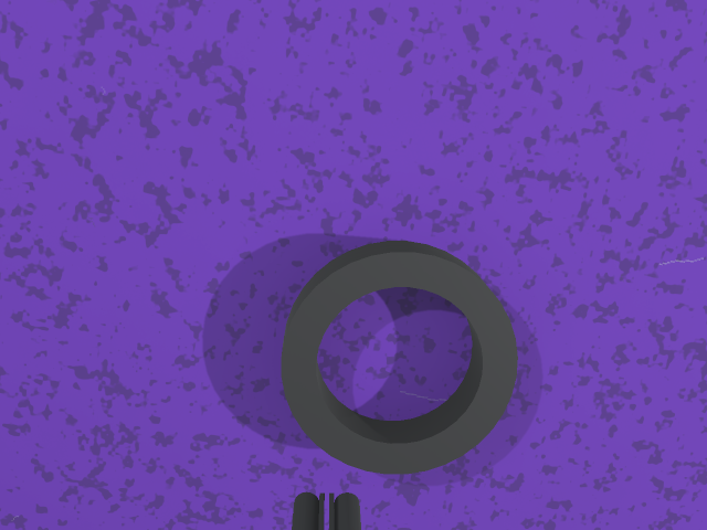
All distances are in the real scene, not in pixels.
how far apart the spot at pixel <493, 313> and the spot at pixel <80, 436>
The actual distance between the spot at pixel <493, 313> and the spot at pixel <80, 436> is close to 0.210 meters.
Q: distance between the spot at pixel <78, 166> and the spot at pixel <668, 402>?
The straight-line distance between the spot at pixel <78, 166> and the spot at pixel <668, 402> is 0.307 meters.
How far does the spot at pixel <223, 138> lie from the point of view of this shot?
The estimated depth of the spot at pixel <223, 138> from the camera is 0.333 meters.
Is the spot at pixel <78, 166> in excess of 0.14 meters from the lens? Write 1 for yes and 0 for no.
1
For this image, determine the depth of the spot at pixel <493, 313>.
From the viewpoint of this photo, the spot at pixel <493, 313> is 0.334 meters away.
